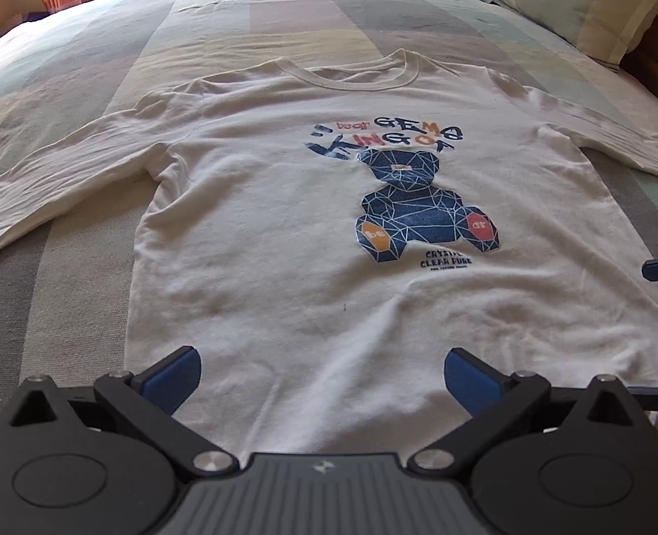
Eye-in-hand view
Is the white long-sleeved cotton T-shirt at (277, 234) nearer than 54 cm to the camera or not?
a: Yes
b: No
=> a: Yes
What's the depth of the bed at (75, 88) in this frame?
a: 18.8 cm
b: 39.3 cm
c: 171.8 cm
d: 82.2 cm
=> b: 39.3 cm
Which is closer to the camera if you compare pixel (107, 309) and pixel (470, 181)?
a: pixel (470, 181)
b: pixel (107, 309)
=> b: pixel (107, 309)
